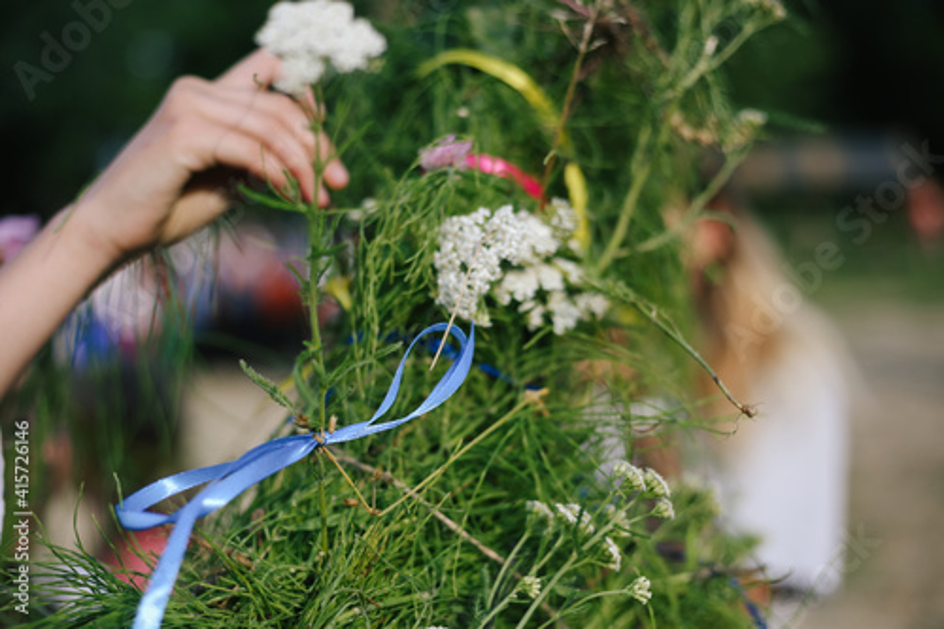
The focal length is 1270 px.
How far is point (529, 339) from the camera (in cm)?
59.8
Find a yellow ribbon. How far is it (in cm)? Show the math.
Pixel: (539, 106)
Opposite edges: (469, 50), (588, 244)
Apparent size = √((588 - 469)² + (244 - 50)²) = 228 px
True size ≈ 11.3 cm
Distance = focal length · true size / apparent size = 1270 · 11.3 / 228 = 62.9 cm
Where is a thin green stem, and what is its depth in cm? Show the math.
Pixel: (569, 101)
Opposite edges: (542, 203), (595, 8)
Apparent size = √((595 - 542)² + (203 - 8)²) = 202 px
True size ≈ 9.3 cm
Distance = focal length · true size / apparent size = 1270 · 9.3 / 202 = 58.5 cm
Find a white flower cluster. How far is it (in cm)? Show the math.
Pixel: (525, 274)
Opposite edges: (440, 246), (608, 303)
Apparent size = √((608 - 440)² + (303 - 246)²) = 177 px
True size ≈ 7.6 cm
Distance = focal length · true size / apparent size = 1270 · 7.6 / 177 = 54.5 cm
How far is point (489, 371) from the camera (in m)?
0.580
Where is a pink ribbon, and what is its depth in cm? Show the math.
Pixel: (505, 172)
Opposite edges: (467, 155), (542, 191)
Apparent size = √((542 - 467)² + (191 - 155)²) = 83 px
True size ≈ 4.0 cm
Distance = focal length · true size / apparent size = 1270 · 4.0 / 83 = 61.2 cm
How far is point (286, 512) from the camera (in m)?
0.536
